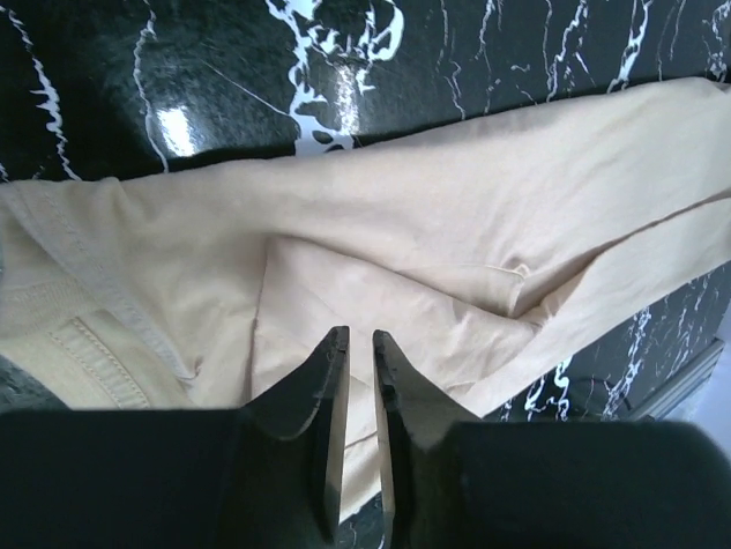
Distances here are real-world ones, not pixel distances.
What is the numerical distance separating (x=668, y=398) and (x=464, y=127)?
0.668 m

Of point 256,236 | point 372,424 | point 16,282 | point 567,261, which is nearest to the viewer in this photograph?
point 16,282

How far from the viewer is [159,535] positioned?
0.097 feet

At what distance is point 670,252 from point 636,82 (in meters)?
0.210

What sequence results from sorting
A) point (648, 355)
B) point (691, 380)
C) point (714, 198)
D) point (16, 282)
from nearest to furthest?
point (16, 282) → point (714, 198) → point (648, 355) → point (691, 380)

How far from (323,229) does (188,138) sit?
2.66 inches

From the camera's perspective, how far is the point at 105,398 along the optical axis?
180 millimetres

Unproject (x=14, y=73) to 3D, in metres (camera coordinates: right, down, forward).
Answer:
(-0.100, -0.057, 0.128)

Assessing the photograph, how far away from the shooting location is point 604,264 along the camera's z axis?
368 mm

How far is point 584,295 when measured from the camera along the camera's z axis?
0.375m

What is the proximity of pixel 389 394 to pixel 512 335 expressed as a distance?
0.682 ft

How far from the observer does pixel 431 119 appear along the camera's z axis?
0.706 feet

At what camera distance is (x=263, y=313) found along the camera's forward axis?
19.8 cm

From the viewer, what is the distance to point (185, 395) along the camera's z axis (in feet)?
0.653

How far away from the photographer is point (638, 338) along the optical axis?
19.59 inches

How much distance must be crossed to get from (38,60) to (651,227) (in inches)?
17.26

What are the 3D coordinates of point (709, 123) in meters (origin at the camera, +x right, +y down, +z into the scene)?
(0.283, -0.125, 0.367)

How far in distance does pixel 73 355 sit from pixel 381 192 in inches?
5.63

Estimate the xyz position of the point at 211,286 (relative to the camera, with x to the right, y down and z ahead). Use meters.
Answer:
(-0.063, 0.005, 0.185)

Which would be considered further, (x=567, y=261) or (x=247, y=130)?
(x=567, y=261)

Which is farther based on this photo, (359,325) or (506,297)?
(506,297)

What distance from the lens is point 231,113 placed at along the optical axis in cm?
16.4

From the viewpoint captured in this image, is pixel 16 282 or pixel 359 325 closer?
pixel 16 282
